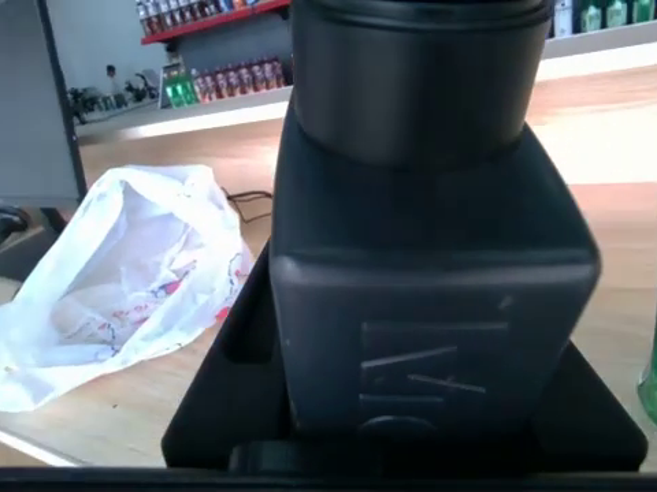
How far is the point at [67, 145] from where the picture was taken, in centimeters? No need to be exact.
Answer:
60 cm
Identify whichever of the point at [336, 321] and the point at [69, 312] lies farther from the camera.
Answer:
the point at [69, 312]
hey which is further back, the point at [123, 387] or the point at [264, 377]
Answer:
the point at [123, 387]
